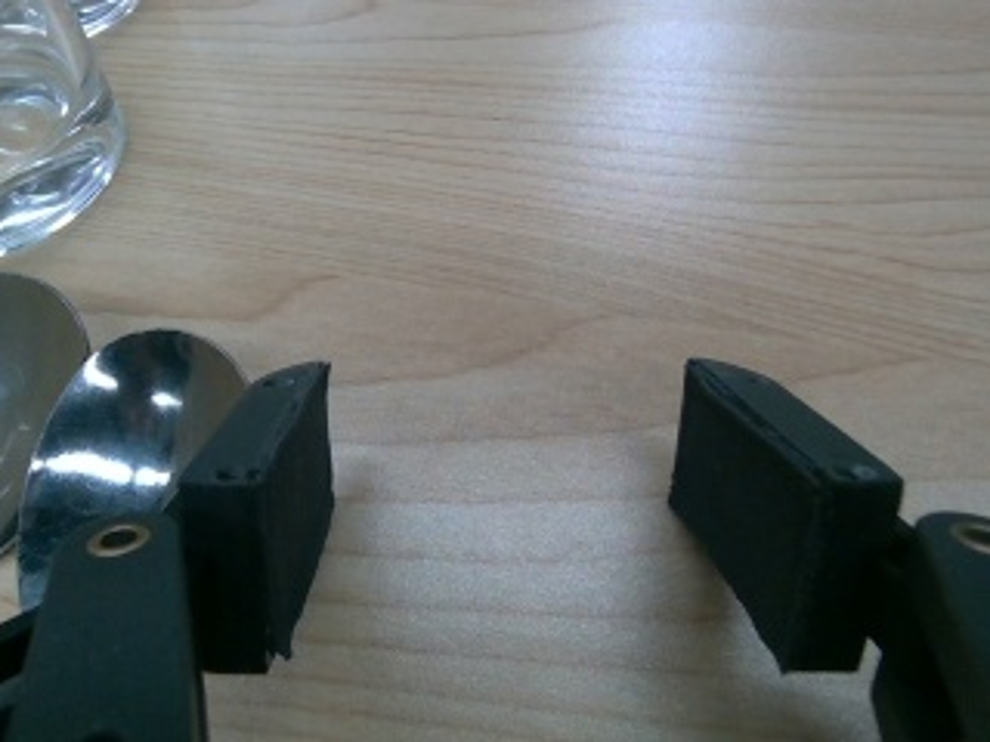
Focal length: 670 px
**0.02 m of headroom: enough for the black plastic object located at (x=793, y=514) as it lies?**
no

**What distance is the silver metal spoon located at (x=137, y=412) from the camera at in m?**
0.097

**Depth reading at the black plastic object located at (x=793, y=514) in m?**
0.079

